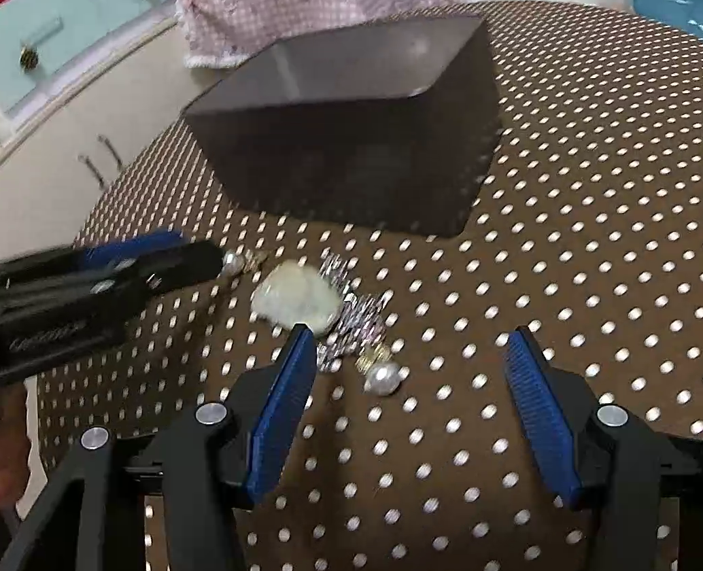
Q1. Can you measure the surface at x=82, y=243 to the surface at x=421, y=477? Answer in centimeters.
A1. 31.6 cm

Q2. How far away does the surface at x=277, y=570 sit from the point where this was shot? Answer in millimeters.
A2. 111 mm

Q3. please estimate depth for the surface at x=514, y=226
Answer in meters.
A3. 0.169 m

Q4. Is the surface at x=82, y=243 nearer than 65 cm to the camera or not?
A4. Yes

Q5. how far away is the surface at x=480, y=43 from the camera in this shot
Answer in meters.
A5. 0.161 m

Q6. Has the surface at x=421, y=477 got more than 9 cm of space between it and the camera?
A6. Yes

